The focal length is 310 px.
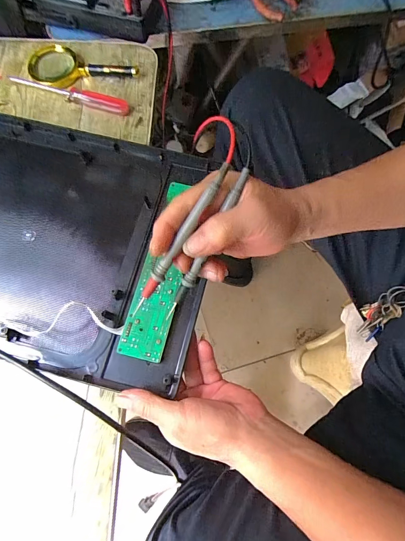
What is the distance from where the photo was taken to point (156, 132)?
781mm

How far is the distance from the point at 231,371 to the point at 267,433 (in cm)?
51.7

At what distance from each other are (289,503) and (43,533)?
0.23 m

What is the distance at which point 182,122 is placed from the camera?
0.85 m

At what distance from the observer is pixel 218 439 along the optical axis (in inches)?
10.15

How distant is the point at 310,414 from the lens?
74.3cm

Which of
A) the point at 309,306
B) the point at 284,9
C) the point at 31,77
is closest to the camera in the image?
the point at 31,77

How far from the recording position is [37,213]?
38.3cm

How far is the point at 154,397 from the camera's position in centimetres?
28.2

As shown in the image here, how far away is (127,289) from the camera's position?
0.35 m

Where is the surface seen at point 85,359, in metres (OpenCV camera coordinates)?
(-0.123, 0.095, 0.328)

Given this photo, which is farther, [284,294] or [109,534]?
[284,294]

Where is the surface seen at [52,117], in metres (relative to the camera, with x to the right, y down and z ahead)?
(-0.205, -0.207, 0.442)

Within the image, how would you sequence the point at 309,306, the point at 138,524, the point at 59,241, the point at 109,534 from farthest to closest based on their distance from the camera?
the point at 309,306
the point at 138,524
the point at 59,241
the point at 109,534

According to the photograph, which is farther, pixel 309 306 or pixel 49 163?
pixel 309 306

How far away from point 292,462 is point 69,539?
0.22 metres

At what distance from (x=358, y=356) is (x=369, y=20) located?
565 mm

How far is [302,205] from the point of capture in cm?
28.2

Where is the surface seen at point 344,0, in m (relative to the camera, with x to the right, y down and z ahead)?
(0.237, -0.448, 0.536)

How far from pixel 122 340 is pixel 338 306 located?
67.7 cm

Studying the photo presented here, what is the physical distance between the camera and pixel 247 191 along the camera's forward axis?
26.1 centimetres

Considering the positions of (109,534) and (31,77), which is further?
(31,77)

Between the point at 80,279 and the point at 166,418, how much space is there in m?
0.18
